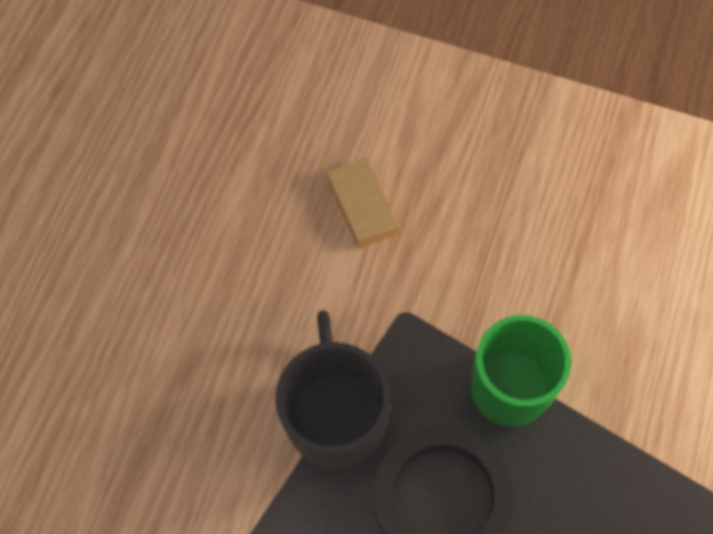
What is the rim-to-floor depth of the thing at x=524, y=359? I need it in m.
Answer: 0.07m
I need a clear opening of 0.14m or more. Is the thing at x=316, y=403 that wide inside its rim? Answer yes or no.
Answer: no
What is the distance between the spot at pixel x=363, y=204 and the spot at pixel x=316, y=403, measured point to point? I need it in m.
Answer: 0.17m
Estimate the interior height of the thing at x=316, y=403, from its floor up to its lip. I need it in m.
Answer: 0.07m
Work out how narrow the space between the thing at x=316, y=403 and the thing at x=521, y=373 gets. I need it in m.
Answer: 0.06m
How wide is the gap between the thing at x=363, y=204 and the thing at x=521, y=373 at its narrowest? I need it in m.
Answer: 0.13m
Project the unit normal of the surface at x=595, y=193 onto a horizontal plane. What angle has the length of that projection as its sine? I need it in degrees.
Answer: 0°
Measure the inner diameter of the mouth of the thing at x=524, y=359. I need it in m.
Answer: 0.06m
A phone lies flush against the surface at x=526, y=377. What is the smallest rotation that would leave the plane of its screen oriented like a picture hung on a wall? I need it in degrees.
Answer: 90°
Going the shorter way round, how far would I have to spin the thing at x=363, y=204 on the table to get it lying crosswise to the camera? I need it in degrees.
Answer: 68°
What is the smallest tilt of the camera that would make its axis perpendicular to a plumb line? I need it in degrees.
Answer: 67°
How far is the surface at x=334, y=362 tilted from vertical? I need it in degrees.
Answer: 2°
